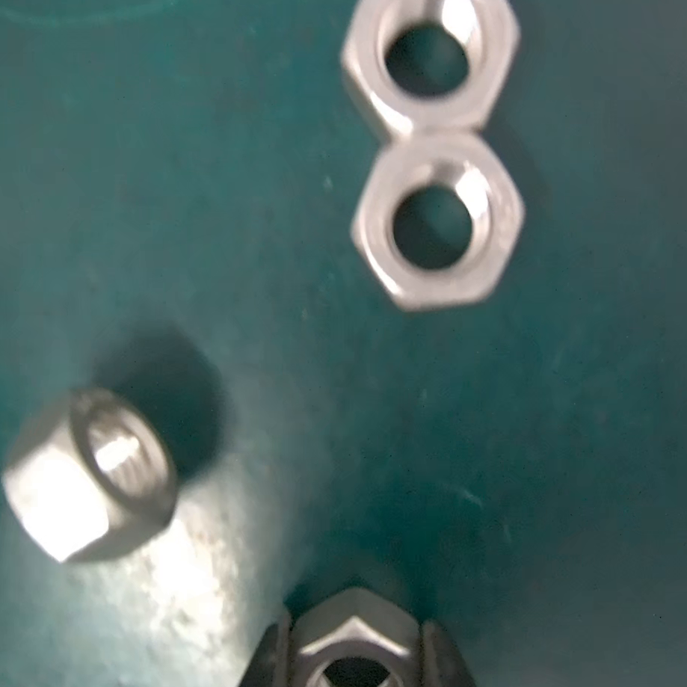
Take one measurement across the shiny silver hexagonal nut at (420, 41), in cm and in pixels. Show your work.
Real span: about 2.6 cm
Edges: (341, 50), (519, 30)
Span in pixels = sqrt((519 - 341)^2 + (50 - 30)^2) = 179 px
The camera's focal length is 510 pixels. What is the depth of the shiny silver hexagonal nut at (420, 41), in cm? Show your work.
Depth = focal length * real span / span in pixels = 510 * 2.6 / 179 = 7.4 cm
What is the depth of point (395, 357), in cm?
9.1
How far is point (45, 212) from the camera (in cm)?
8.9
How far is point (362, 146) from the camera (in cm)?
8.6
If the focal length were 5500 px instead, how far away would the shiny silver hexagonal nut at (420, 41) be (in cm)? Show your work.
Depth = focal length * real span / span in pixels = 5500 * 2.6 / 179 = 79.9 cm
